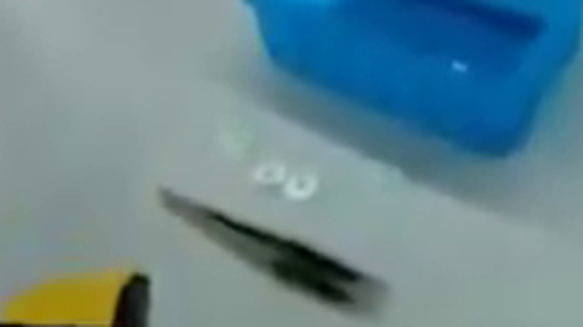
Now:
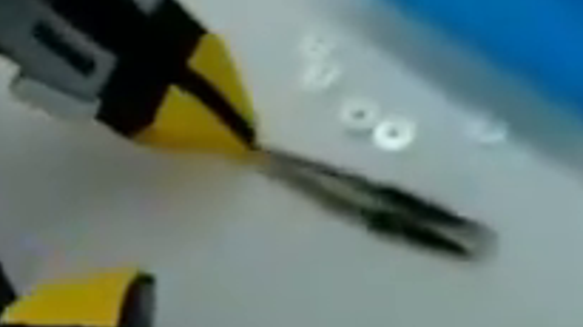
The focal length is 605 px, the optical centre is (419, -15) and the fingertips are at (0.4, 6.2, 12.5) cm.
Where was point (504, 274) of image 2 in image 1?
[406, 310]
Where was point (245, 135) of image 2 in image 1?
[166, 199]
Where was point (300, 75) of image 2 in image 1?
[213, 144]
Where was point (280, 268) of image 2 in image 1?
[206, 313]
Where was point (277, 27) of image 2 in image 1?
[189, 104]
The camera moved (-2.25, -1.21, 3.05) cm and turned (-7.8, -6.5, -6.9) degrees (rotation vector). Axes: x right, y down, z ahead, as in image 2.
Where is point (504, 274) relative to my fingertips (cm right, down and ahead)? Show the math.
In image 1: (406, 310)
Lens distortion: too large to triangulate
Depth by eye ≈ 20.7 cm
Right of the camera ≈ 3.2 cm
Down from the camera ≈ 10.8 cm
Offset = (right, down, depth) - fingertips = (3.2, 10.8, 20.7) - (0.4, 6.2, 12.5) = (2.8, 4.6, 8.2) cm
Would closing now pinch that exact spot? no
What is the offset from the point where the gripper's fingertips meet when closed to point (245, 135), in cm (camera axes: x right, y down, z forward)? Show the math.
In image 1: (166, 199)
Lens distortion: too large to triangulate
Depth by eye ≈ 24.3 cm
Right of the camera ≈ -7.3 cm
Down from the camera ≈ 6.3 cm
Offset = (right, down, depth) - fingertips = (-7.3, 6.3, 24.3) - (0.4, 6.2, 12.5) = (-7.7, 0.1, 11.8) cm
Would closing now pinch that exact spot? no
